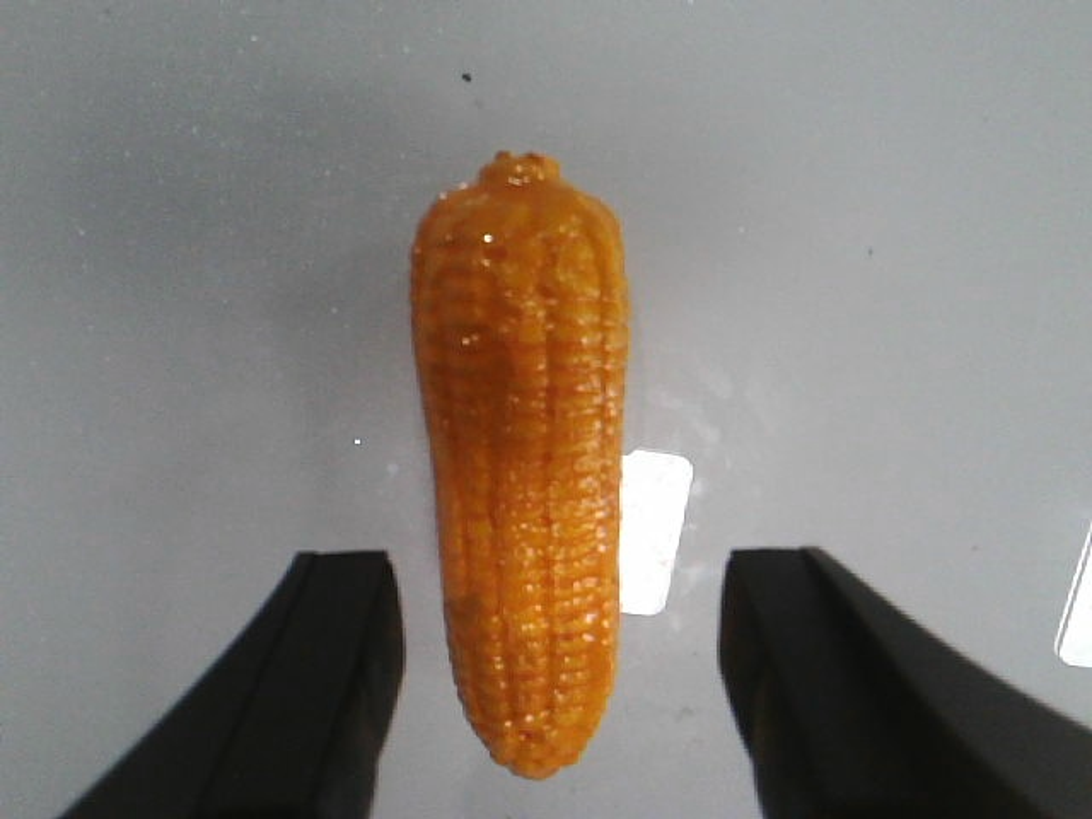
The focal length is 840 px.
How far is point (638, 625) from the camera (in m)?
0.21
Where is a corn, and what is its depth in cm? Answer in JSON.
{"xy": [521, 302], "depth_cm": 15.0}
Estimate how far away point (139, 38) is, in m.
0.18
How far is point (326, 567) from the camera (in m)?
0.10
